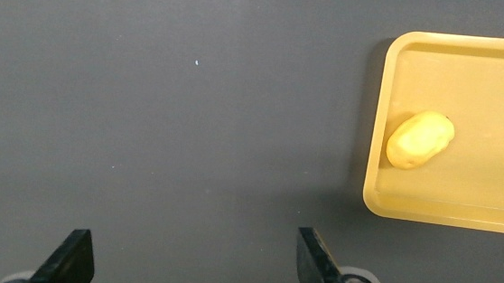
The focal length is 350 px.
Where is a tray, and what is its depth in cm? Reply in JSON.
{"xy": [451, 74], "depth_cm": 48.8}
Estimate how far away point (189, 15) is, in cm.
52.3
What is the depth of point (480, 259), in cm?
53.0
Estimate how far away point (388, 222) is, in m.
0.538
